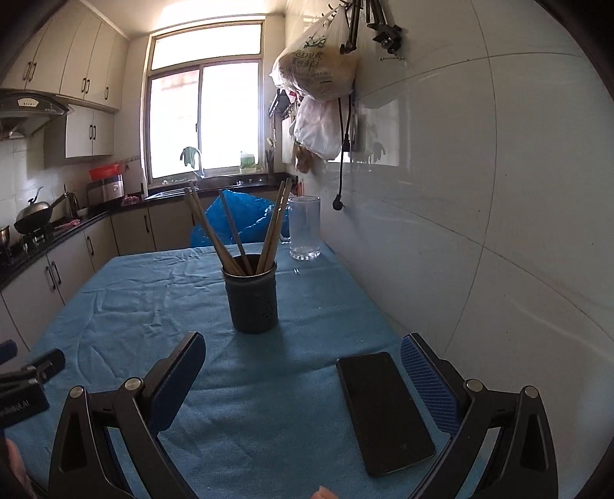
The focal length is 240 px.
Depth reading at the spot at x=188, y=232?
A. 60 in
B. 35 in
A
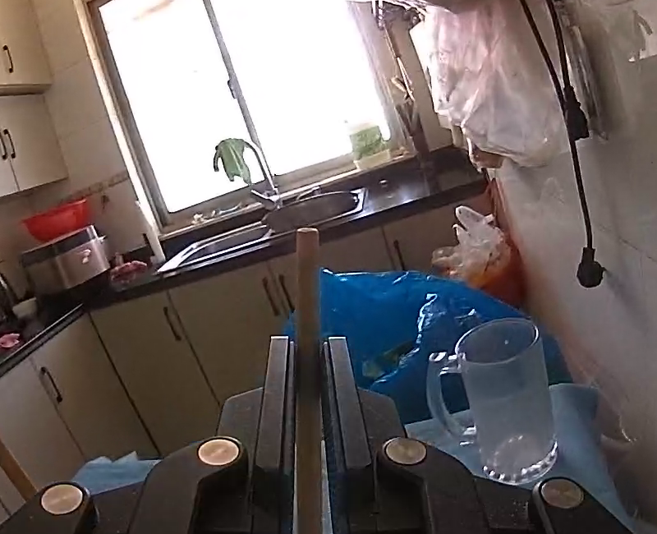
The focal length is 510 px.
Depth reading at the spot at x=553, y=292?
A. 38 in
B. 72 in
A
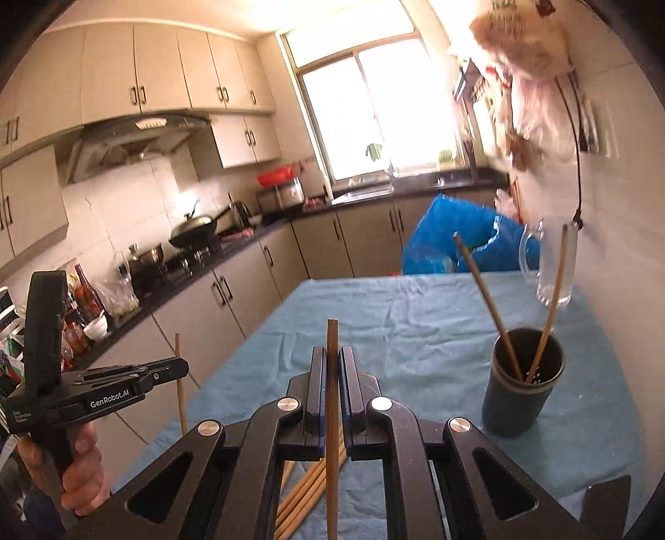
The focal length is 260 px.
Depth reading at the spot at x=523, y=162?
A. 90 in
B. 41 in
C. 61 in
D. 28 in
D
